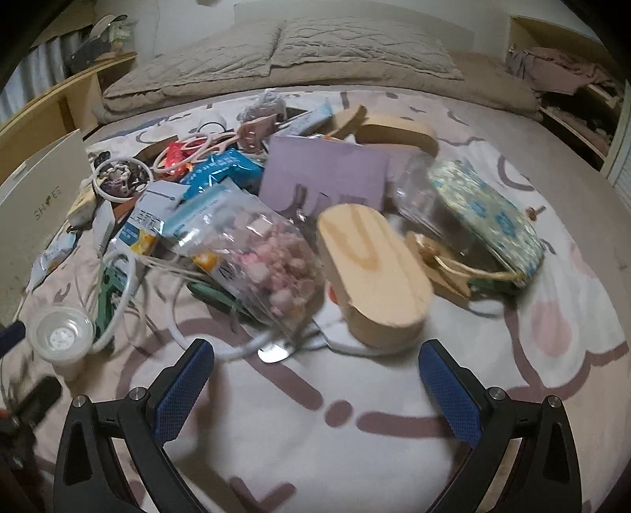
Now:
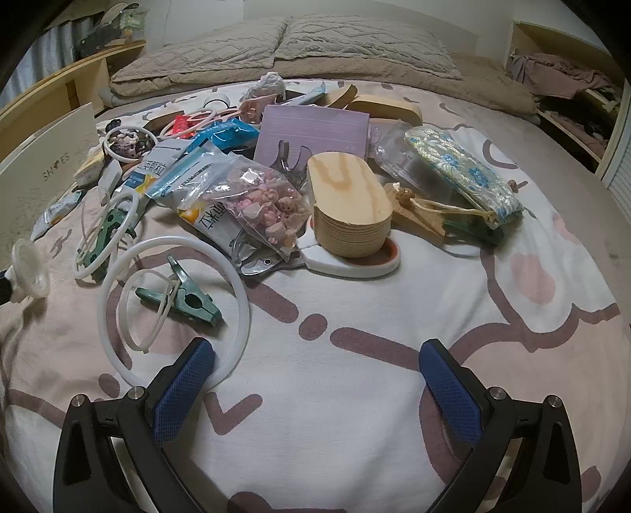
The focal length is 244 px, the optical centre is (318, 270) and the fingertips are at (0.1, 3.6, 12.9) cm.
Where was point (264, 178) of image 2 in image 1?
[275, 230]
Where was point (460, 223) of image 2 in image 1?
[485, 281]
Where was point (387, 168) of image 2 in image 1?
[406, 214]
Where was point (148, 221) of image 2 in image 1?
[150, 286]
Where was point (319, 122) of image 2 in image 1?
[331, 161]
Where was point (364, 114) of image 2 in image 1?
[380, 149]
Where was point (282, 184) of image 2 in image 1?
[296, 241]
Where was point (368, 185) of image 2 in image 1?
[398, 256]
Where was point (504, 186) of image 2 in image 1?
[526, 222]
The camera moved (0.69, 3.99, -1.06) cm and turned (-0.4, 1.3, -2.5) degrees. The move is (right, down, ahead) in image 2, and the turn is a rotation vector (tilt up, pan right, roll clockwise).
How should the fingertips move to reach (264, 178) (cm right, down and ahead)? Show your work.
Same point in image 1: (275, 230)
Lens distortion: too large to triangulate
Depth ≈ 13.9 cm
Right of the camera ≈ -3.3 cm
Down from the camera ≈ -5.7 cm
From the fingertips = (right, down, depth) − fingertips = (-3.3, -5.7, 13.9) − (0.1, 3.6, 12.9) = (-3.4, -9.3, 1.0) cm
Is that point where the fingertips would close? no
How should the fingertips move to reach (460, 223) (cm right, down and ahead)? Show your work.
Same point in image 1: (485, 281)
Lens distortion: too large to triangulate
Depth ≈ 13.9 cm
Right of the camera ≈ 9.4 cm
Down from the camera ≈ -3.1 cm
From the fingertips = (right, down, depth) − fingertips = (9.4, -3.1, 13.9) − (0.1, 3.6, 12.9) = (9.3, -6.7, 1.0) cm
Is that point where the fingertips would close? no
